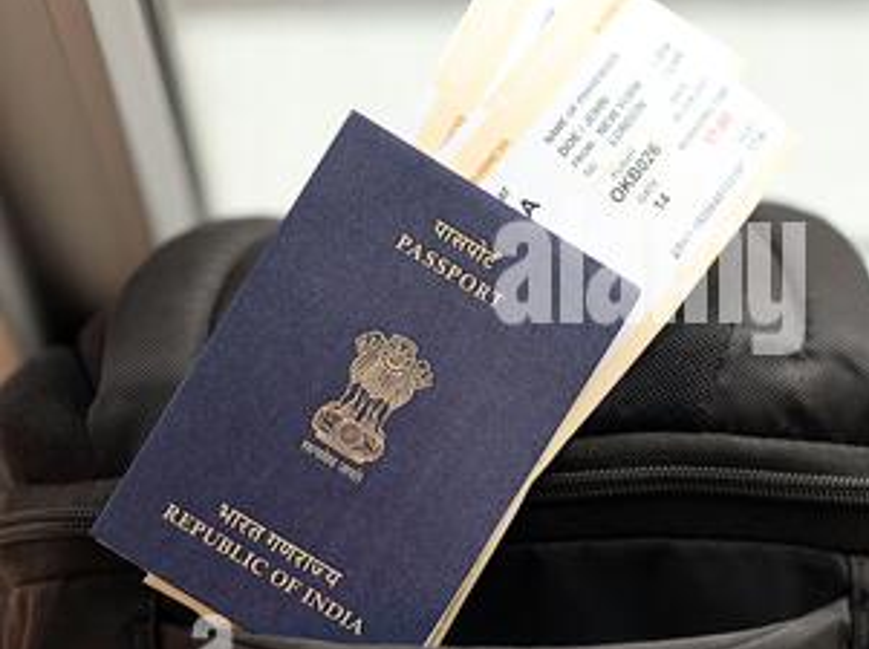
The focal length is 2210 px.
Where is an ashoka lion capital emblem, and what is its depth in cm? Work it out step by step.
Pixel: (370, 396)
Edges: (336, 451), (408, 338)
Span in pixels = sqrt((408 - 336)^2 + (451 - 338)^2) = 134 px
True span ≈ 3.4 cm
Depth = focal length * true span / span in pixels = 2210 * 3.4 / 134 = 56.1 cm
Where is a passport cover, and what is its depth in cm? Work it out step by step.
Pixel: (359, 408)
Edges: (232, 621), (492, 200)
Span in pixels = sqrt((492 - 232)^2 + (621 - 200)^2) = 495 px
True span ≈ 12.6 cm
Depth = focal length * true span / span in pixels = 2210 * 12.6 / 495 = 56.3 cm
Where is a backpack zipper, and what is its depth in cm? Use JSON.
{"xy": [806, 488], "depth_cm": 57.4}
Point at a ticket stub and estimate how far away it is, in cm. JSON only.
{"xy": [622, 154], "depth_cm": 57.9}
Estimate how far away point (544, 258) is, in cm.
56.2
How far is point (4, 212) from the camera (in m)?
0.685
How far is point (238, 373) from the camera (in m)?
0.566
